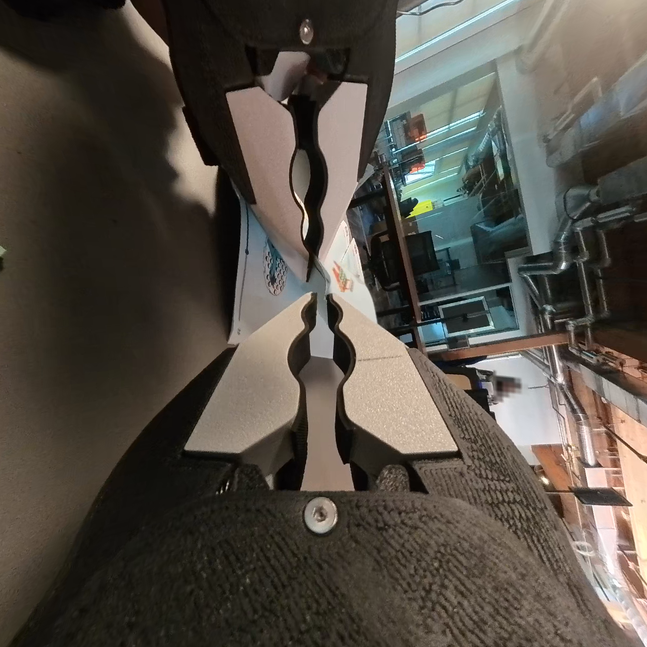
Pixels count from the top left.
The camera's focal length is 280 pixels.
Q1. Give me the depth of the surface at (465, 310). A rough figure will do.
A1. 194 cm

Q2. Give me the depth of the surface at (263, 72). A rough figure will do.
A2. 10 cm

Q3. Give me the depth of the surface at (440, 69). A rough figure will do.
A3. 409 cm

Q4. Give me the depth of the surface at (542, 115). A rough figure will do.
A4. 391 cm

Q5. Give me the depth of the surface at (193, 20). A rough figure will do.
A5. 9 cm

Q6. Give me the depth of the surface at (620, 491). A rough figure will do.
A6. 473 cm

